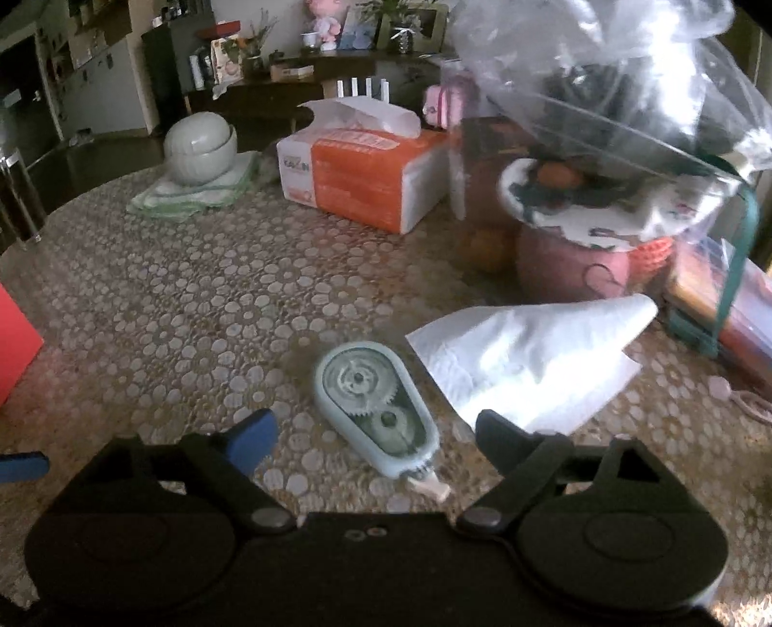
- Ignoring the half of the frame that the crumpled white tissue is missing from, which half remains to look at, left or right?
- Right
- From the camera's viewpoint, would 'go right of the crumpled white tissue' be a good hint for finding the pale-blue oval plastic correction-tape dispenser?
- No
